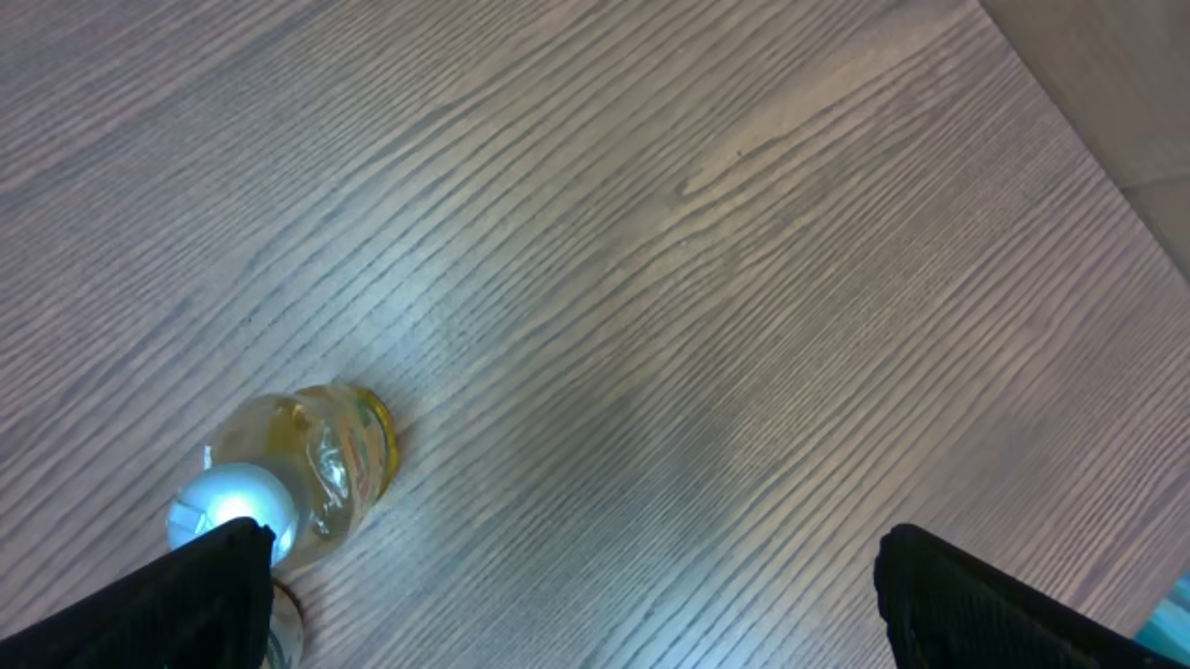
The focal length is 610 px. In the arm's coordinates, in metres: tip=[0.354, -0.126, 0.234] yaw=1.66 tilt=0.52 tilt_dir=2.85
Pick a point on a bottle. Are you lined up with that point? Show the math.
Bottle: pixel (300, 456)
Going straight down, the gripper lands at: (500, 418)
Gap right in the image ~ -0.069 m
Gap up in the image ~ 0.000 m
Image right, in the arm's axes = (cos(yaw), sin(yaw)) = (cos(1.66), sin(1.66)) = (-0.089, 0.996)
Image up, in the arm's axes = (-sin(yaw), cos(yaw)) = (-0.996, -0.089)
Move = gap right * image right + gap up * image up = -0.069 * (-0.089, 0.996) + 0.000 * (-0.996, -0.089) = (0.006, -0.069) m
Goal = tip + move = (0.354, -0.126) + (0.006, -0.069) = (0.360, -0.195) m
Length of the move = sqrt(0.006**2 + (-0.069)**2) = 0.069 m
Lined up (within 0.02 m)? 0.069 >= 0.02, so no
